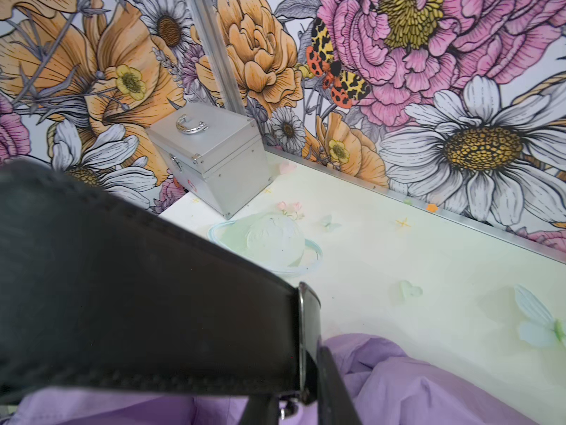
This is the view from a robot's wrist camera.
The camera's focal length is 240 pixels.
estimated depth of point [313, 345]: 8cm
lens-to-point [198, 145] distance: 50cm
nearer item, point [181, 28] vs point [547, 305]: point [547, 305]
lens-to-point [39, 109] distance: 48cm
measured depth of point [373, 26]: 38cm
point [351, 118] depth from viewpoint: 51cm
